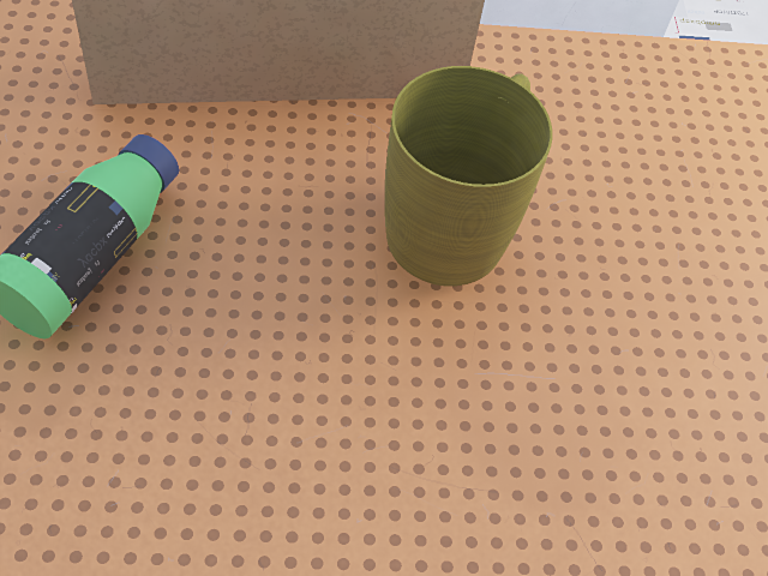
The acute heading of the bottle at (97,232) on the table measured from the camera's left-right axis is 61°.
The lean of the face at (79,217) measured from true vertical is 77°.
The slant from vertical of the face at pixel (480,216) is 1°.
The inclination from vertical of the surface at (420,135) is 3°.
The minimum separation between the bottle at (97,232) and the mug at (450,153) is 11.0 centimetres.
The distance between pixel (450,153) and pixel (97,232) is 19.1 centimetres.
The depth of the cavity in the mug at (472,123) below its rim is 8.7 centimetres.
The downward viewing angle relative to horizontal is 56°.
